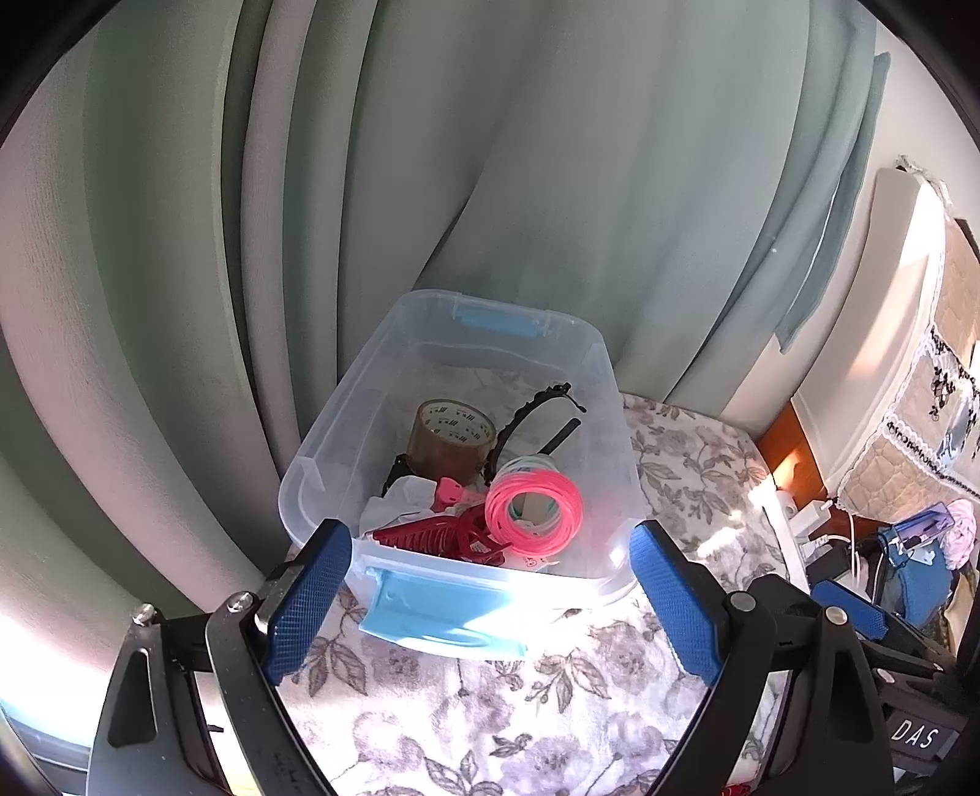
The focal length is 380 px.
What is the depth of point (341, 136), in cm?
25.8
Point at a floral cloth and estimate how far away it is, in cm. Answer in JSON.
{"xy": [587, 717], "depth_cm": 23.7}
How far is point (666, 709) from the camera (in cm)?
23.8
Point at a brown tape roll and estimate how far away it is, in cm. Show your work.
Location: (451, 440)
Endpoints: (411, 431), (487, 453)
Size in the image = sqrt((487 - 411)**2 + (453 - 431)**2) = 79 px
Actual size ~ 7.9 cm
Depth = focal length * actual size / size in the image = 380 * 7.9 / 79 = 38.0 cm
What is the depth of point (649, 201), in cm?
34.9
